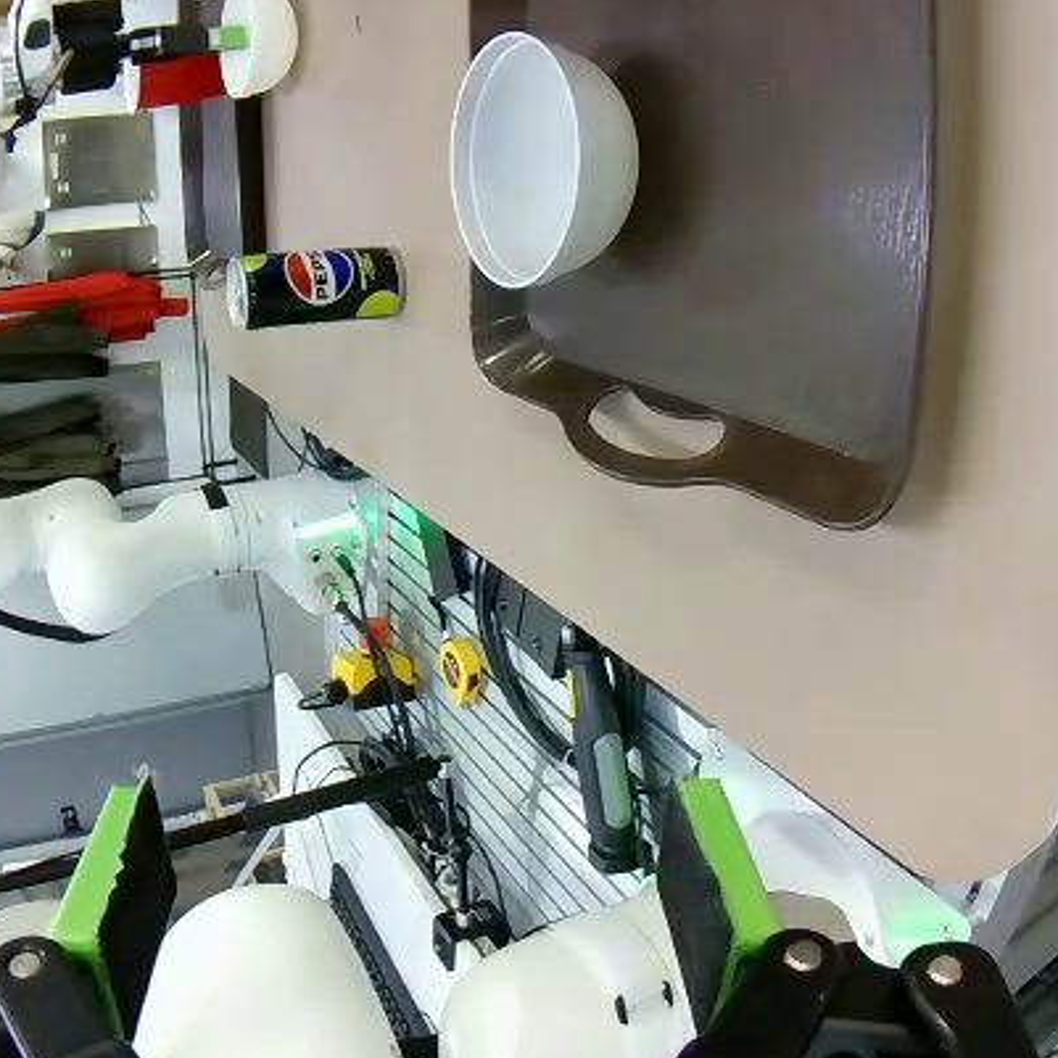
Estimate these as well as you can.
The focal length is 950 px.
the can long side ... 121 millimeters
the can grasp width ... 49 millimeters
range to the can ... 618 millimeters
